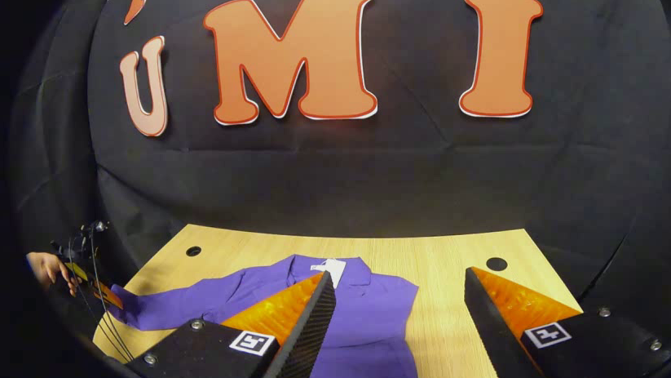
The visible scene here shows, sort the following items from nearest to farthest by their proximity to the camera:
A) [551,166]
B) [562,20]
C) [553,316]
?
[553,316] → [562,20] → [551,166]

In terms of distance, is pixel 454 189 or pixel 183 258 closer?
pixel 454 189

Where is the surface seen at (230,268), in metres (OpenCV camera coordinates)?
(-0.289, 0.239, 0.633)

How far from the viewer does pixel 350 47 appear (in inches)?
14.91

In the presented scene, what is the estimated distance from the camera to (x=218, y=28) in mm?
386

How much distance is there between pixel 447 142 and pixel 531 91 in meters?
0.211

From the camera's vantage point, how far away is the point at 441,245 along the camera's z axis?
0.631 metres

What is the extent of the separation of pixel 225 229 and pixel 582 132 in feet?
3.425

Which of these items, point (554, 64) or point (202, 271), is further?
point (202, 271)

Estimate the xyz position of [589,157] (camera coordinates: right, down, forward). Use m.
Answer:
(0.585, -0.072, 0.393)

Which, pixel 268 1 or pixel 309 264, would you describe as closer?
pixel 268 1

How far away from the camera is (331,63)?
0.402m

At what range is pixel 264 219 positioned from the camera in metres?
0.725

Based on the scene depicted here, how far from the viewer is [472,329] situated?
0.368 meters

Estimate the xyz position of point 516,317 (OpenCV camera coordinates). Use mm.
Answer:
(70, 64, 77)

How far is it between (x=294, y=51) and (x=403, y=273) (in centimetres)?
56.4

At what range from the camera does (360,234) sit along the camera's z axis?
0.700 metres

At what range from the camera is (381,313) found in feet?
1.467

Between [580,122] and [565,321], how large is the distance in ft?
1.875

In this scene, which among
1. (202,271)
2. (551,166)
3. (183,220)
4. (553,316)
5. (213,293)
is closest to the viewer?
(553,316)

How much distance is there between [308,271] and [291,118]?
0.391 metres

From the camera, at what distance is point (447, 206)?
581mm

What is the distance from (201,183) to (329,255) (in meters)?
0.415
